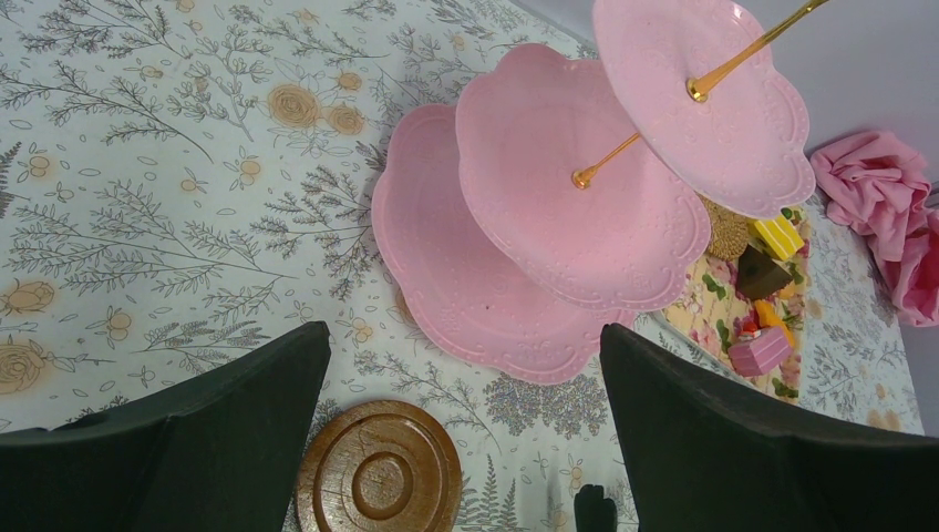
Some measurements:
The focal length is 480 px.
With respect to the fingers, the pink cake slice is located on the right.
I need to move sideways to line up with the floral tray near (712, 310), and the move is 261 millimeters to the right.
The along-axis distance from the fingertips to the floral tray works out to 214 millimeters.
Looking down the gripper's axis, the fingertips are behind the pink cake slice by 163 millimeters.
